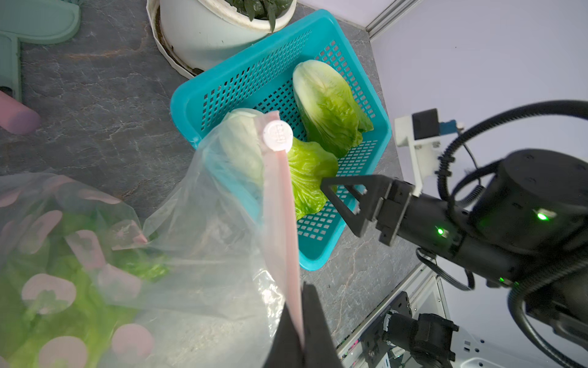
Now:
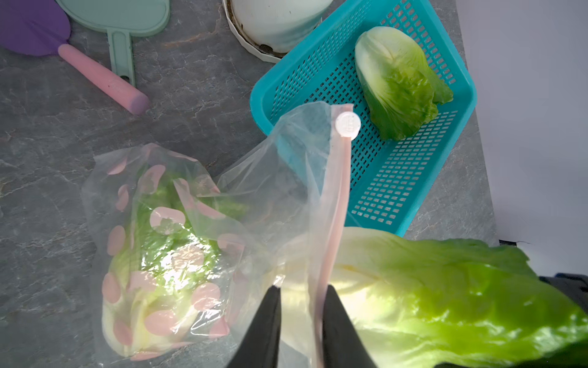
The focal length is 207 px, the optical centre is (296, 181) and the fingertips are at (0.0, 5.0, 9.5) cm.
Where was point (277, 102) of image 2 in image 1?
[208, 113]
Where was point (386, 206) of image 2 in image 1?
[318, 223]
